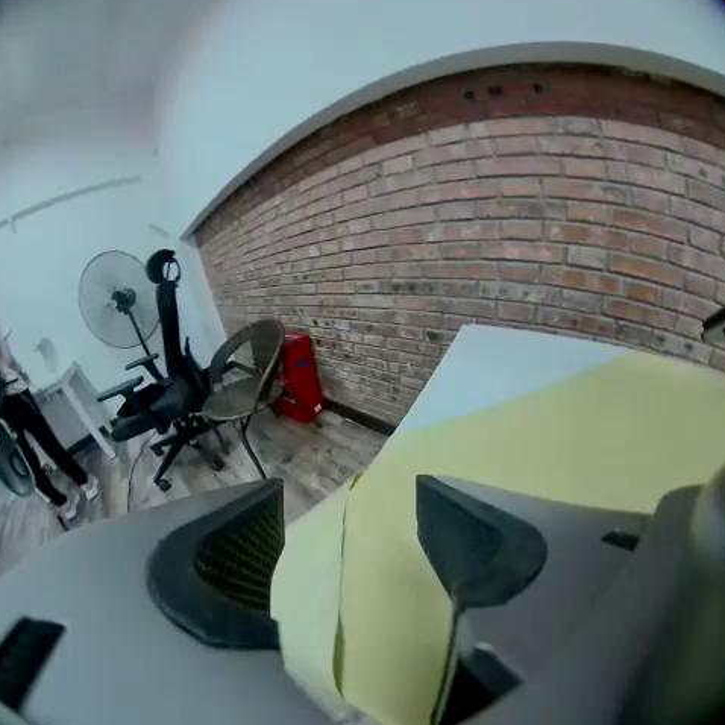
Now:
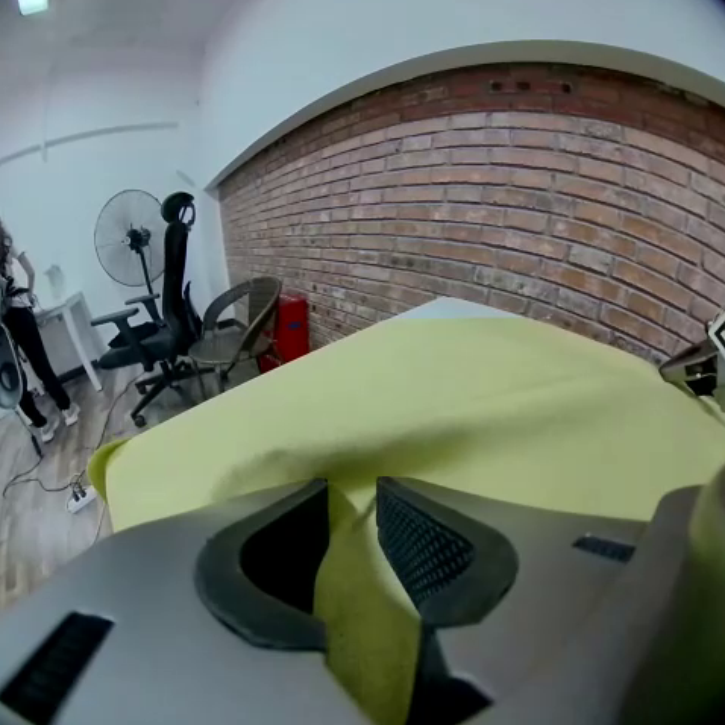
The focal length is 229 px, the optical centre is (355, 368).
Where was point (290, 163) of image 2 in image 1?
[266, 200]
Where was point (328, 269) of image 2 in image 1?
[327, 302]
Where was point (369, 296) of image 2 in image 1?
[375, 324]
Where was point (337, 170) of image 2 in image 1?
[318, 203]
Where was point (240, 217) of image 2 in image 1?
[223, 261]
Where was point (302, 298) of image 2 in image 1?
[304, 334]
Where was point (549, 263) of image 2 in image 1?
[550, 268]
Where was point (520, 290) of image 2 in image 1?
[526, 298]
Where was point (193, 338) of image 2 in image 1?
[203, 395]
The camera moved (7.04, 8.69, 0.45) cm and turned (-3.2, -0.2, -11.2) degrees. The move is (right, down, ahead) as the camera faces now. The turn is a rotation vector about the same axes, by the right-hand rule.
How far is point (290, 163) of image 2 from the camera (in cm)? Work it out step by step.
Same point in image 1: (266, 200)
Lens distortion: too large to triangulate
Estimated depth: about 97.6 cm
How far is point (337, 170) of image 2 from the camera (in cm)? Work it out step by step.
Same point in image 1: (318, 203)
Lens distortion: too large to triangulate
Estimated depth: about 81.9 cm
